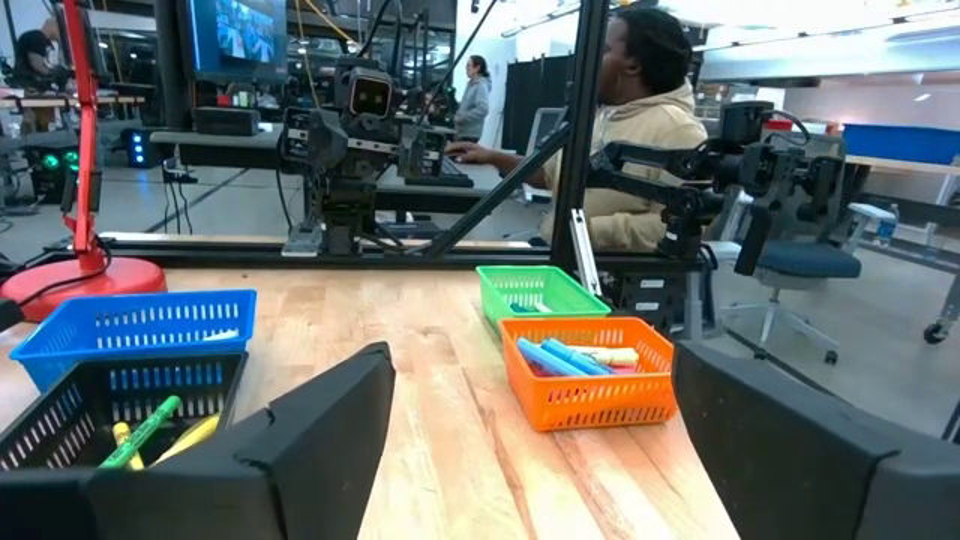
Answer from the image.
Input: Would you say the marker at column 117, row 455 is less than 32 inches from the gripper's fingertips? Answer yes or no.
Output: Yes.
Input: Along the hand's own axes, what displacement gets it to the orange tray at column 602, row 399?
Output: Right: 3.4 inches, down: 7.0 inches, forward: 9.6 inches.
